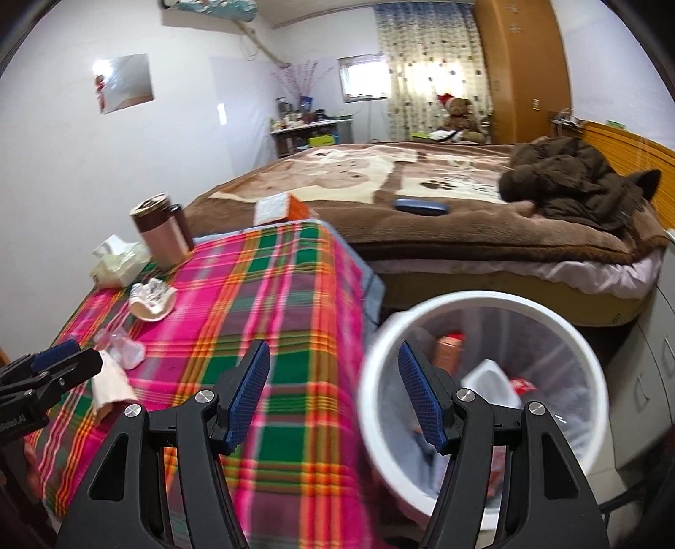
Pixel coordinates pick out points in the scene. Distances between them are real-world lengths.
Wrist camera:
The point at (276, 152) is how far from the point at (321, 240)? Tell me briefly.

About 2.365 metres.

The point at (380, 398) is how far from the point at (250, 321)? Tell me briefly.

About 0.165 metres.

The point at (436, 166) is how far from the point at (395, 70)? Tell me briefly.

About 1.651 metres.

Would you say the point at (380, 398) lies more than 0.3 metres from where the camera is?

no

